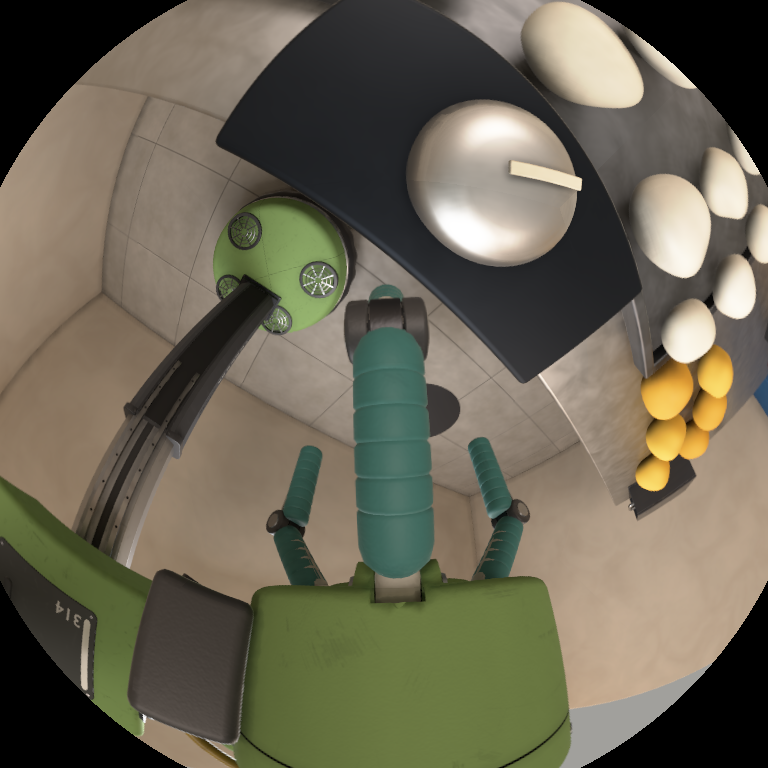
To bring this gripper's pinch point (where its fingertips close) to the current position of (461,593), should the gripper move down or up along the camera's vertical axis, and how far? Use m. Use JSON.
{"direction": "down", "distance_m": 0.020}

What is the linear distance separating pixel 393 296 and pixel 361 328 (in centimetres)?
3.6

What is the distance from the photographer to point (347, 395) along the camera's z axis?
1536mm

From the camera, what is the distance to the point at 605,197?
0.110 meters

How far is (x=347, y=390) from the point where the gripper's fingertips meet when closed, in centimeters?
139.3

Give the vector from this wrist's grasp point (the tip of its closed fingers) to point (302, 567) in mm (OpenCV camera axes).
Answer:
(-36, 57, -52)

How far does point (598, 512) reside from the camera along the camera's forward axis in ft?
4.560

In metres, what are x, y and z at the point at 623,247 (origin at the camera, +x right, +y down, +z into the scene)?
(0.206, -0.117, 0.133)

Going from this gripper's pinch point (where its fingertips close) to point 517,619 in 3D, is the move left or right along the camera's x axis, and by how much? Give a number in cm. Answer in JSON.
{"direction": "right", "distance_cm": 1.8}

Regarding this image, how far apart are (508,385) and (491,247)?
1.485 m

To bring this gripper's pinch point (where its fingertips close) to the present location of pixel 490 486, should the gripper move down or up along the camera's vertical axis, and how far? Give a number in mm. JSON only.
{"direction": "down", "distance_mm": 37}

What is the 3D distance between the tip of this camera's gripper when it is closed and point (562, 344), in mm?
191

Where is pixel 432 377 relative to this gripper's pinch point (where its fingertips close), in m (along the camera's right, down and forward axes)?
(0.263, -0.050, 1.287)

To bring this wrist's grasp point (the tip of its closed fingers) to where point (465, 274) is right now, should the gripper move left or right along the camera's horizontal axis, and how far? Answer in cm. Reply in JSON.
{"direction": "right", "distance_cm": 5.5}

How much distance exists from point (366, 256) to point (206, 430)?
4.046ft

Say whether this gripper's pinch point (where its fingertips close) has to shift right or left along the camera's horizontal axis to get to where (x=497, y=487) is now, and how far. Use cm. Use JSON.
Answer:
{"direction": "right", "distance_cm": 5.1}

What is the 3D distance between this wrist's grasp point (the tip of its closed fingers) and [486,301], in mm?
123

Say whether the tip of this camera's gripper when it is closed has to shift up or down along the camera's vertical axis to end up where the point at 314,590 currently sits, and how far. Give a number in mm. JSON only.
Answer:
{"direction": "down", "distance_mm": 22}

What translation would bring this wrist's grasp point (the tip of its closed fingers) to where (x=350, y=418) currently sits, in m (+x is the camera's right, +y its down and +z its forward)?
(-0.224, 0.211, 1.549)

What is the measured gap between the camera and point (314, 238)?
2.363 feet
